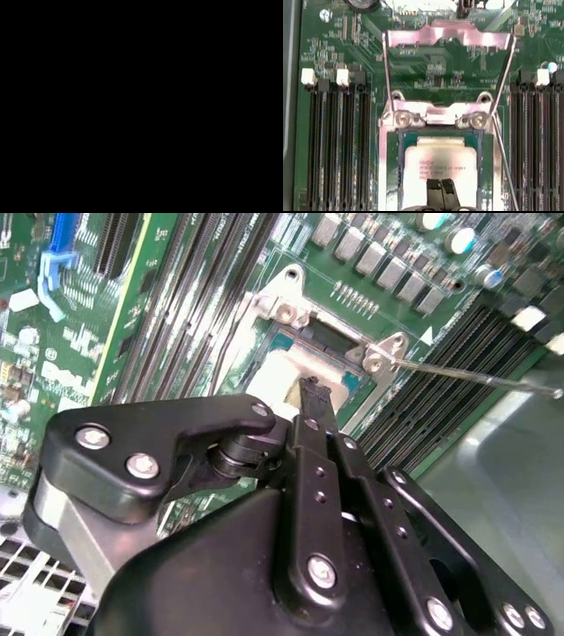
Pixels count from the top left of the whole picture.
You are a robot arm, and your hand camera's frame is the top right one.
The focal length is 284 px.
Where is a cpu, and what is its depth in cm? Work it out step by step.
Location: (439, 164)
Edge pixels: (403, 172), (477, 172)
Apparent span = 477 - 403 = 74 px
Real span ~ 4.3 cm
Distance from the camera = focal length * real span / apparent span = 284 * 4.3 / 74 = 16.5 cm
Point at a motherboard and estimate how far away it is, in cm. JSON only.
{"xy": [435, 66], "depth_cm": 17.8}
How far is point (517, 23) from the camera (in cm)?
18.0
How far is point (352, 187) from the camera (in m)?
0.172
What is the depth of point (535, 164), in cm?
17.0
